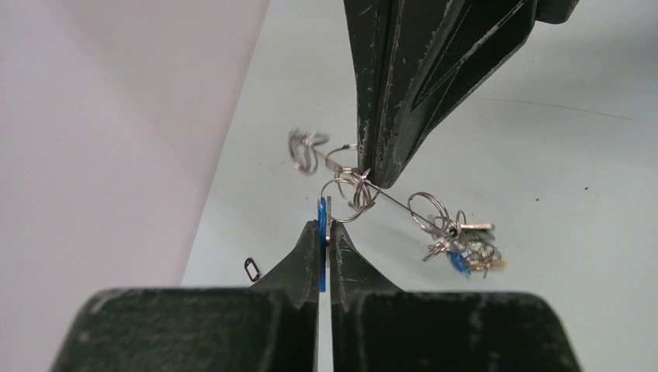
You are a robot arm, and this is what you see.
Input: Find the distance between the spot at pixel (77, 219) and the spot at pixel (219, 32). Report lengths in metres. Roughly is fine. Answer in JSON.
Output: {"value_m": 0.41}
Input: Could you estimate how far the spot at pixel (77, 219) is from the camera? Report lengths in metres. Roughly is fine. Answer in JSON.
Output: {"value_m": 0.55}
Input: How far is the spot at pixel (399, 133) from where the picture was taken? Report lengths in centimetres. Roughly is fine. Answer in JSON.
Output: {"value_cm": 11}
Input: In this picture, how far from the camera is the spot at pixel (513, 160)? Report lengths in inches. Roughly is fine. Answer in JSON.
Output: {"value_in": 13}
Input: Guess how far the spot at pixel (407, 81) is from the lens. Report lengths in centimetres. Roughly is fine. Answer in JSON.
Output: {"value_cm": 10}
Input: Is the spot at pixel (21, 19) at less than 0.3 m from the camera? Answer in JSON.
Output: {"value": false}
